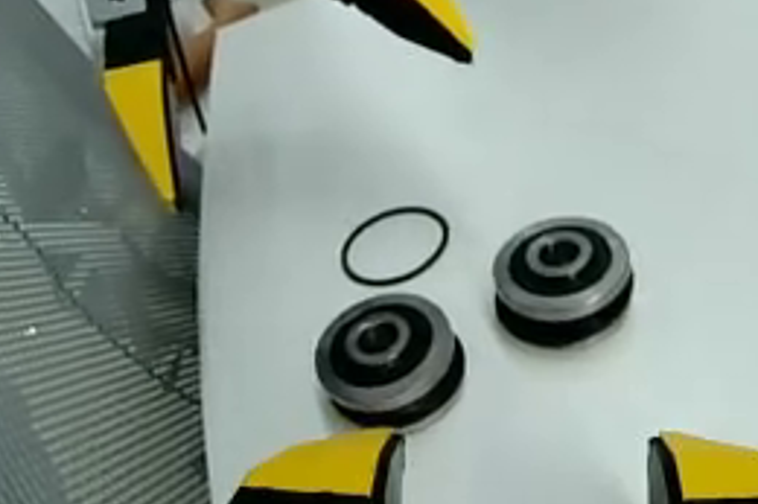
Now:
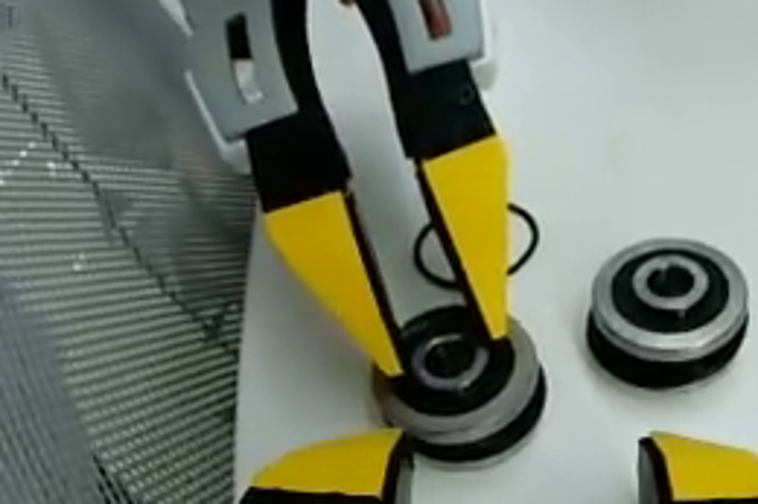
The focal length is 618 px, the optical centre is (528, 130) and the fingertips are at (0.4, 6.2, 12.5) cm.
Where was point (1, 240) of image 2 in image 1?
out of view
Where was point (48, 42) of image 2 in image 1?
out of view
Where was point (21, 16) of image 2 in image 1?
out of view
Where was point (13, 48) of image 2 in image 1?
out of view
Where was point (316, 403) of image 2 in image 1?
[276, 408]
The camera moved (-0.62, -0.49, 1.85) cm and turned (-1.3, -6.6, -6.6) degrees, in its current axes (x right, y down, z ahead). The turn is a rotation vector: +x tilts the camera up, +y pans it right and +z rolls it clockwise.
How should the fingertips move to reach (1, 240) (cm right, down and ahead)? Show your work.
In image 1: out of view, so can't triangulate
Depth ≈ 14.5 cm
Right of the camera ≈ -17.2 cm
Down from the camera ≈ 3.6 cm
Offset = (right, down, depth) - fingertips = (-17.2, 3.6, 14.5) - (0.4, 6.2, 12.5) = (-17.6, -2.6, 2.0) cm
Between the fingers? no
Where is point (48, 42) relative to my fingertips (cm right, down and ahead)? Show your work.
In image 1: out of view, so can't triangulate
Depth ≈ 19.9 cm
Right of the camera ≈ -20.1 cm
Down from the camera ≈ -3.7 cm
Offset = (right, down, depth) - fingertips = (-20.1, -3.7, 19.9) - (0.4, 6.2, 12.5) = (-20.5, -9.9, 7.4) cm
Between the fingers? no
